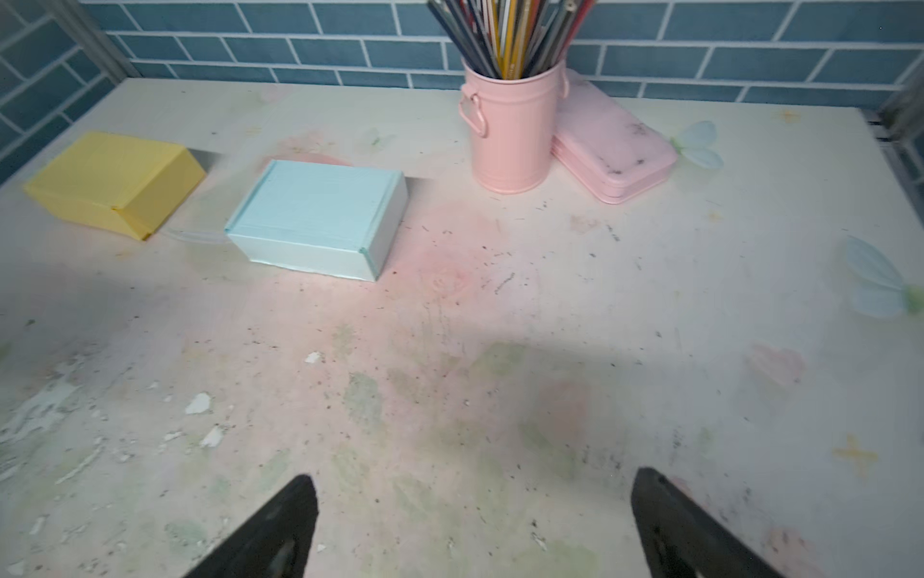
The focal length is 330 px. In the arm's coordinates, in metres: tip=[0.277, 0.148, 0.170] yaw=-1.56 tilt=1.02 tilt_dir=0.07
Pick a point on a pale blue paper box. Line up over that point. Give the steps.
Pale blue paper box: at (315, 219)
Going straight down, the gripper lands at: (490, 505)
Gap right in the image: about -0.160 m
Gap up in the image: about 0.229 m
Image right, in the arm's axes = (cos(yaw), sin(yaw)) = (cos(-1.56), sin(-1.56)) = (0.011, -1.000)
Image up, in the arm's axes = (-sin(yaw), cos(yaw)) = (1.000, 0.011)
Move = gap right * image right + gap up * image up = -0.160 * (0.011, -1.000) + 0.229 * (1.000, 0.011) = (0.227, 0.163) m
Target = tip + move = (0.277, 0.148) + (0.227, 0.163) = (0.504, 0.311) m
Distance to move = sqrt(0.227^2 + 0.163^2) = 0.279 m
Lined up already (within 0.02 m)? 0.279 >= 0.02, so no
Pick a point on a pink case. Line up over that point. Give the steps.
Pink case: at (617, 155)
Going straight down, the gripper lands at: (490, 505)
Gap right in the image: about 0.148 m
Gap up in the image: about 0.295 m
Image right, in the arm's axes = (cos(yaw), sin(yaw)) = (cos(-1.56), sin(-1.56)) = (0.011, -1.000)
Image up, in the arm's axes = (-sin(yaw), cos(yaw)) = (1.000, 0.011)
Move = gap right * image right + gap up * image up = 0.148 * (0.011, -1.000) + 0.295 * (1.000, 0.011) = (0.297, -0.145) m
Target = tip + move = (0.277, 0.148) + (0.297, -0.145) = (0.574, 0.003) m
Distance to move = sqrt(0.297^2 + (-0.145)^2) = 0.331 m
Lined up already (within 0.02 m)? 0.331 >= 0.02, so no
